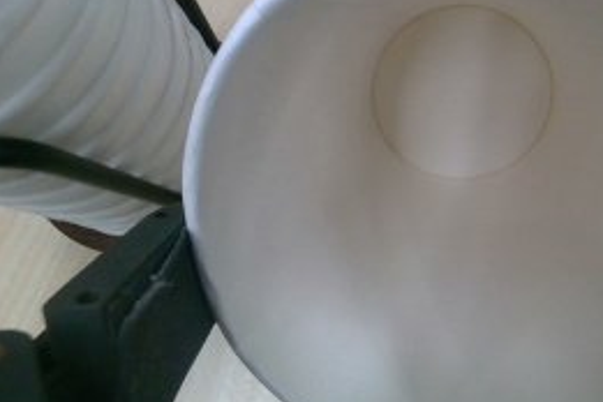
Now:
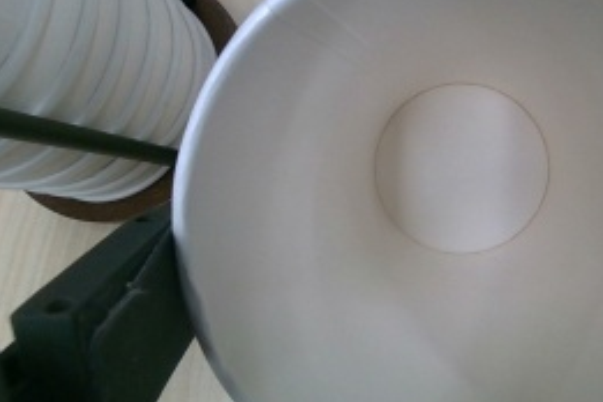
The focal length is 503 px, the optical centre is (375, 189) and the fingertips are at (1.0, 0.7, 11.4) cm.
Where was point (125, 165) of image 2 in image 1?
[137, 204]
